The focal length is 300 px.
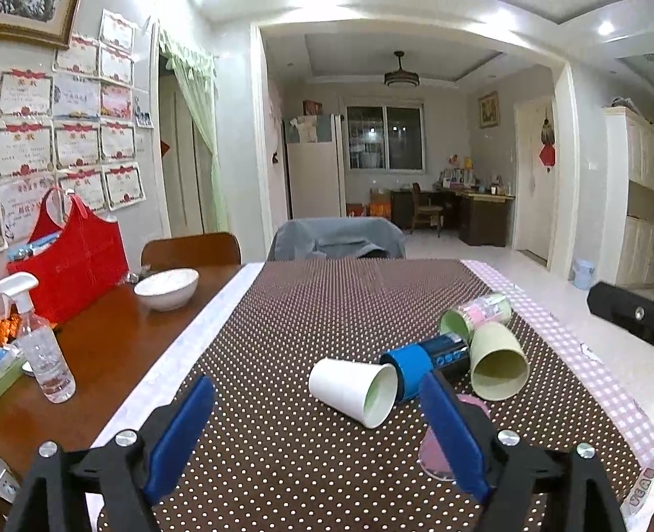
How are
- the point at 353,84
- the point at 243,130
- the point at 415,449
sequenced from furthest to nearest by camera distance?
the point at 353,84
the point at 243,130
the point at 415,449

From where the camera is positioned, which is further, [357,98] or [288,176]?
[357,98]

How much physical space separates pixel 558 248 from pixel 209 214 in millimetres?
3593

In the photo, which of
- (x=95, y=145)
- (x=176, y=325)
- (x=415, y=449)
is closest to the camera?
(x=415, y=449)

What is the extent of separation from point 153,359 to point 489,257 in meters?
3.681

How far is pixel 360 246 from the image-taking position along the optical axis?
111.7 centimetres

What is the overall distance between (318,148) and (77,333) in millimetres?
3709

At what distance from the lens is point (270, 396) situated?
1.173ft

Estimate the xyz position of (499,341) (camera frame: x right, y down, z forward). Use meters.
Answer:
(0.215, 0.088, 0.324)

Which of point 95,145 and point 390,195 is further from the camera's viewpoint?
point 390,195

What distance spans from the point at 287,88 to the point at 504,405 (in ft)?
15.652

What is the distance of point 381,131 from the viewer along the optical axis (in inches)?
189.78

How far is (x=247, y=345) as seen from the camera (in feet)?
1.565

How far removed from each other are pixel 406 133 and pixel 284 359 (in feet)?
17.120

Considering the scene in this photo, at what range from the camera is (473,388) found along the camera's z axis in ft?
1.129

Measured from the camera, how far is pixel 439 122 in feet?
15.279

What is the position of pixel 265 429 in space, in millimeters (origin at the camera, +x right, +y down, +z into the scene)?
(-69, 184, 301)

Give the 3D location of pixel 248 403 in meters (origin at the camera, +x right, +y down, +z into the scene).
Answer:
(-0.099, 0.172, 0.344)

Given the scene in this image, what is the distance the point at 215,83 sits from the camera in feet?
6.962

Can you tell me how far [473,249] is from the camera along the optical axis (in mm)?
3676

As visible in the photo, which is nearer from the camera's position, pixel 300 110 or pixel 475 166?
pixel 300 110

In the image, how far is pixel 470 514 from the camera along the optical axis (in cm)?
17.9

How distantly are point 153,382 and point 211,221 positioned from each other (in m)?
2.199
